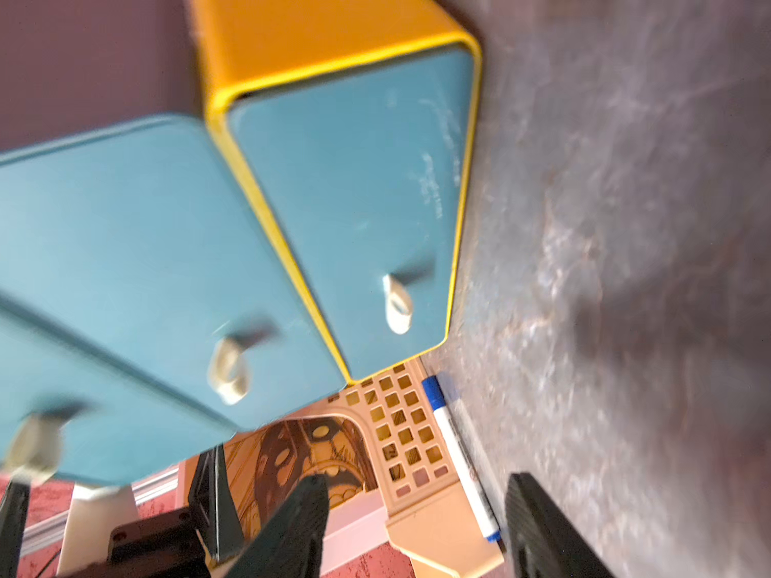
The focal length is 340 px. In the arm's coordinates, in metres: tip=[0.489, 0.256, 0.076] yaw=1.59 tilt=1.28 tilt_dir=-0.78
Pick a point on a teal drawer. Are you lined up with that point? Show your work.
Teal drawer: at (106, 226)
Spot straight below the gripper: (601, 402)
Error right in the image ~ -0.088 m
Error up in the image ~ 0.030 m
Image right, in the arm's axes = (cos(yaw), sin(yaw)) = (cos(1.59), sin(1.59)) = (-0.019, 1.000)
Image up, in the arm's axes = (-sin(yaw), cos(yaw)) = (-1.000, -0.019)
Move = error right * image right + error up * image up = -0.088 * (-0.019, 1.000) + 0.030 * (-1.000, -0.019) = (-0.028, -0.089) m
New position = tip + move = (0.489, 0.256) + (-0.028, -0.089) = (0.461, 0.167) m
Length of the move = sqrt((-0.028)**2 + (-0.089)**2) = 0.093 m
Lined up (within 0.02 m)? 0.093 >= 0.02, so no
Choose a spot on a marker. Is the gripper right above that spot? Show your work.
Marker: at (463, 466)
Spot straight below the gripper: (601, 402)
Error right in the image ~ 0.024 m, after correcting for the viewing angle (in raw pixels, the point is left of the landing spot)
Error up in the image ~ -0.249 m
Image right, in the arm's axes = (cos(yaw), sin(yaw)) = (cos(1.59), sin(1.59)) = (-0.019, 1.000)
Image up, in the arm's axes = (-sin(yaw), cos(yaw)) = (-1.000, -0.019)
Move = error right * image right + error up * image up = 0.024 * (-0.019, 1.000) + (-0.249) * (-1.000, -0.019) = (0.249, 0.029) m
New position = tip + move = (0.489, 0.256) + (0.249, 0.029) = (0.738, 0.285) m
Length of the move = sqrt(0.249**2 + 0.029**2) = 0.251 m
Lined up (within 0.02 m)? 0.251 >= 0.02, so no
